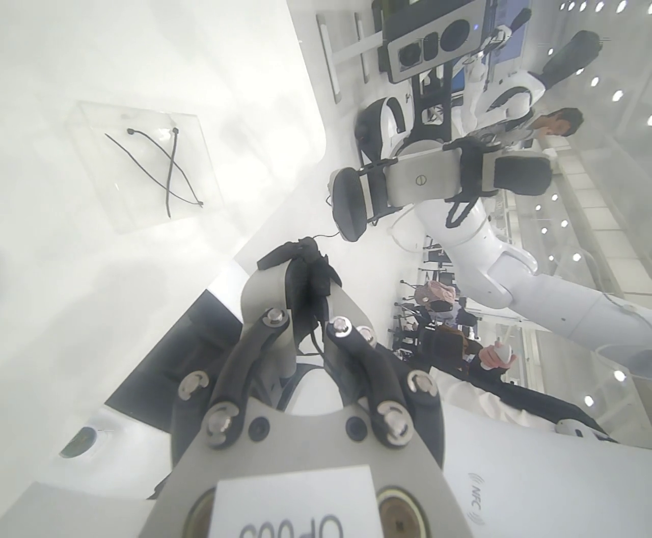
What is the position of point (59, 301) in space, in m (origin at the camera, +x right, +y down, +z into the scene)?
(-0.204, 0.027, 0.182)

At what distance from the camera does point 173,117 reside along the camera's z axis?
24.3 cm

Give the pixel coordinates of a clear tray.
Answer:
[133, 203]

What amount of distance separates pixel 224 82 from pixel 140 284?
26.9 centimetres

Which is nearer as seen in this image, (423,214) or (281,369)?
(281,369)

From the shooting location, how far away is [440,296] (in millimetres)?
3642

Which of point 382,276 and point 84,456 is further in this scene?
point 382,276

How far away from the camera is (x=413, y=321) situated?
392.3 cm

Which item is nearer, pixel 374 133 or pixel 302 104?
pixel 302 104

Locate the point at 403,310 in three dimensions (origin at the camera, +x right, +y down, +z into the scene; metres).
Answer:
(1.611, 0.770, 4.079)

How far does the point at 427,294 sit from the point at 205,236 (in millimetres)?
4049

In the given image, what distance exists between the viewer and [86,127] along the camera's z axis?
0.620ft

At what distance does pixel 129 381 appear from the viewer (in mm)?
490

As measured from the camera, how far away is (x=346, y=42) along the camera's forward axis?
1825 millimetres

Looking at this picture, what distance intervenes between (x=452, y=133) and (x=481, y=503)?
1.192ft

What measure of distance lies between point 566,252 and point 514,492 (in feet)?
18.896

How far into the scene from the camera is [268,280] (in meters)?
0.114

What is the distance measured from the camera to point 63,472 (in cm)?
40.7
